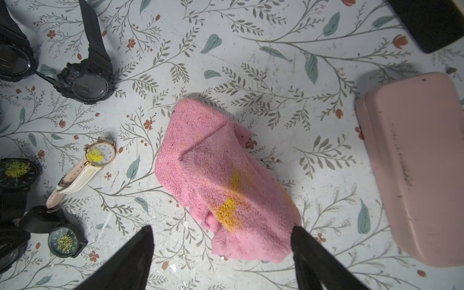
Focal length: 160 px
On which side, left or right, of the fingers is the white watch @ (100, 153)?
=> left
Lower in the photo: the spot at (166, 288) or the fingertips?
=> the spot at (166, 288)
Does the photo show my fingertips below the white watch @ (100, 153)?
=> yes
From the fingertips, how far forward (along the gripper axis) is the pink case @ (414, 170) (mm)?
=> about 64 mm
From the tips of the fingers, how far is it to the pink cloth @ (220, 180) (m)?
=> about 0.056 m
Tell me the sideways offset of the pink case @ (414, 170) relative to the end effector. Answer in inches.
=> right by 7.0 in
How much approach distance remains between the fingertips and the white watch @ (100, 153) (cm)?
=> about 12.0 cm
